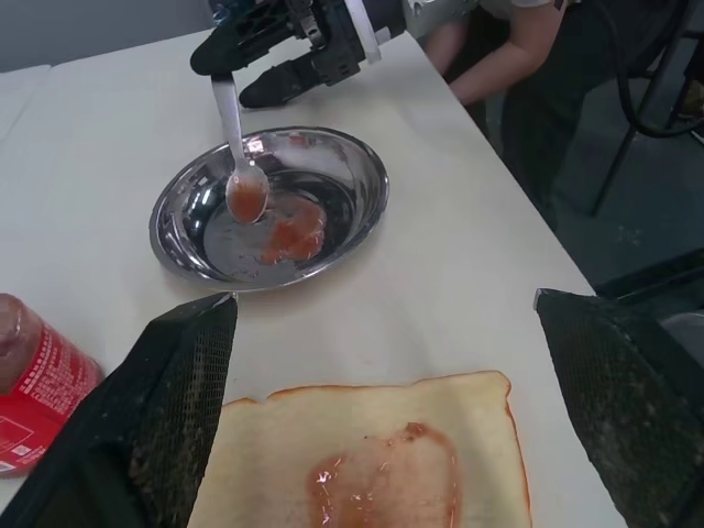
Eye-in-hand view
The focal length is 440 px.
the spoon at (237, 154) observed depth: 27.2 cm
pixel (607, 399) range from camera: 7.4 cm
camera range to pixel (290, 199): 27.4 cm
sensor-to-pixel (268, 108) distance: 35.1 cm
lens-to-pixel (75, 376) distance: 18.1 cm
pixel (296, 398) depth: 18.0 cm
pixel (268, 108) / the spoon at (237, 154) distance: 9.8 cm
